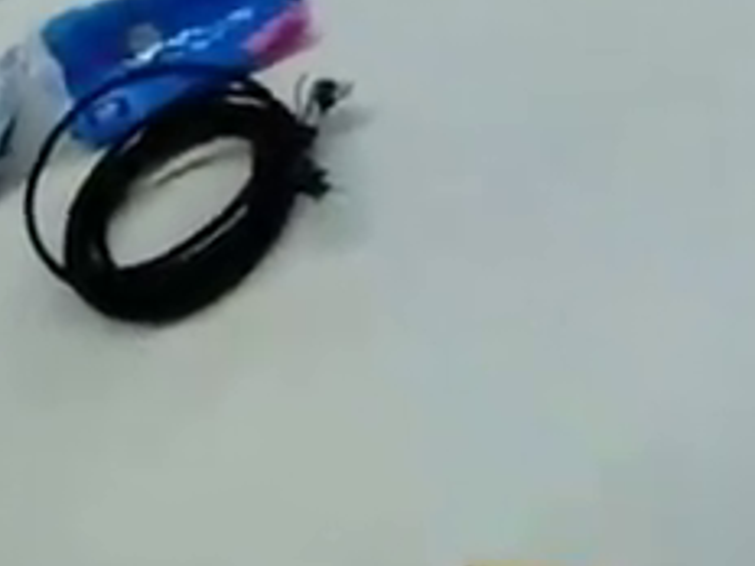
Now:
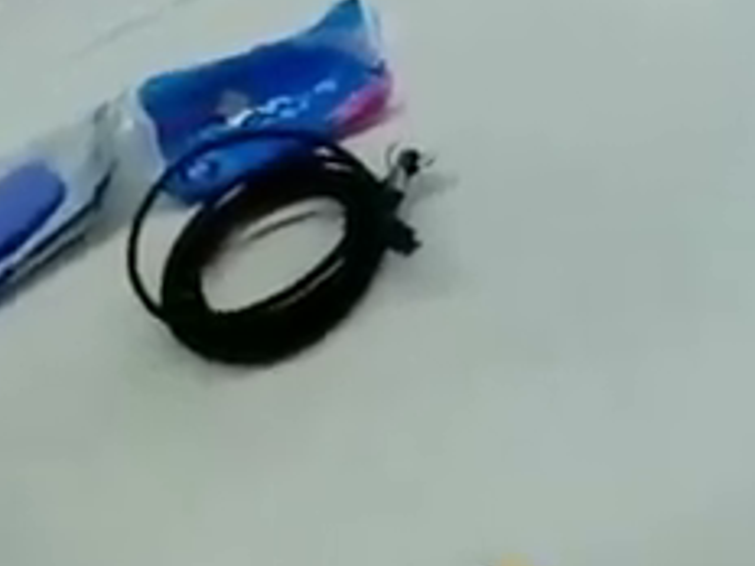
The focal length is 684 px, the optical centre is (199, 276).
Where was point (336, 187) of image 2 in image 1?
[244, 124]
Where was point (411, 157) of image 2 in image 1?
[326, 88]
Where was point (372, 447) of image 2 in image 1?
[279, 414]
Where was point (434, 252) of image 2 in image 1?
[348, 195]
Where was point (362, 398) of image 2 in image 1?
[269, 359]
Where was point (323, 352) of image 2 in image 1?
[231, 308]
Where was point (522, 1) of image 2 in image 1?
out of view
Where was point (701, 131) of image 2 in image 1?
[650, 59]
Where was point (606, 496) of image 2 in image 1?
[536, 474]
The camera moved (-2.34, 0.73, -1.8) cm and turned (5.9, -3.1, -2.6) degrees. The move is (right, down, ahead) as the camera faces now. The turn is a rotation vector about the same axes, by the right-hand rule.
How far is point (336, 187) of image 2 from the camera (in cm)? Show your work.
Match in image 1: (244, 124)
Lens distortion: small
Corrected for the turn = (244, 124) rotated by (-5.9, 3.1, 2.6) degrees = (285, 199)
Shift in x = 285 − 336 = -51 px
Pixels from centre = 285 − 199 = 86 px
Depth = (focal length × move right − pixels from centre × move ahead) / shift = (684 × (-2.34) − 86 × (-1.8)) / (-51) = (-1600.56 − (-154.8)) / (-51) = -1445.76 / (-51) = 28.3 cm
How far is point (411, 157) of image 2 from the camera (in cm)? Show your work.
Match in image 1: (326, 88)
Lens distortion: too large to triangulate
Estimated depth ≈ 26.4 cm
